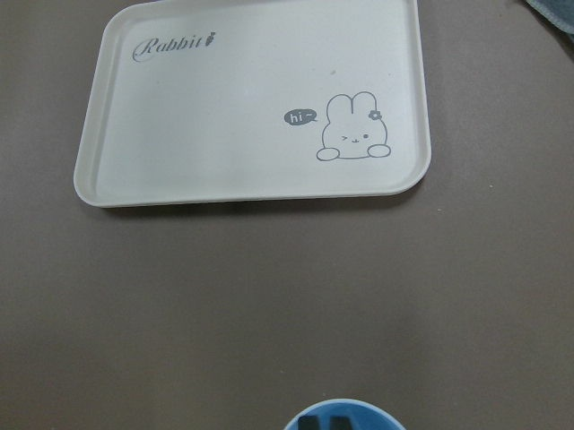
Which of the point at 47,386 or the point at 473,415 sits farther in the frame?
the point at 47,386

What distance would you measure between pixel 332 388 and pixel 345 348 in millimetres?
28

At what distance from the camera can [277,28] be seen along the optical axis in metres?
0.40

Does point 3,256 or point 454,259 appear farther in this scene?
point 3,256

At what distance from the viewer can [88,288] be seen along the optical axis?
0.35 metres

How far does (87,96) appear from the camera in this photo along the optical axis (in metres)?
0.41

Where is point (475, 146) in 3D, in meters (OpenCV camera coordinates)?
(0.146, -0.052, 0.322)

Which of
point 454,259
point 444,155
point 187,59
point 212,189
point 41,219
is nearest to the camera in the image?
point 454,259

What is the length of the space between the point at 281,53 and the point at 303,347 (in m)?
0.26

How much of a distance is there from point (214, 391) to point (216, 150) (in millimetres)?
195

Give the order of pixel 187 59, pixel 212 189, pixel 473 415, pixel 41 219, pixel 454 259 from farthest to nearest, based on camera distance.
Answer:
pixel 187 59 → pixel 41 219 → pixel 212 189 → pixel 454 259 → pixel 473 415

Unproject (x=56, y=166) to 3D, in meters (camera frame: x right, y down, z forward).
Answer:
(-0.220, -0.045, 0.394)

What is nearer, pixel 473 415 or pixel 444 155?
pixel 473 415

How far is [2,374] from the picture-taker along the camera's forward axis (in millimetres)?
336

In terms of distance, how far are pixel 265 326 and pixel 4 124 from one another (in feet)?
1.14

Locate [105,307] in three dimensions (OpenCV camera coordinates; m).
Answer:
(-0.149, 0.077, 0.338)

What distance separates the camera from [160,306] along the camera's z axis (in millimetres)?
329

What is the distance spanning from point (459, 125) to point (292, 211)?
0.15m

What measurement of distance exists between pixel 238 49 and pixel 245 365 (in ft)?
0.93

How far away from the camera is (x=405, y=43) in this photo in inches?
14.26

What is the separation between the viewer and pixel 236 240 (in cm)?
33.5

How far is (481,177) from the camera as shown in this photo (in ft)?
1.03

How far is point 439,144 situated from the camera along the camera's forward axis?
328 millimetres
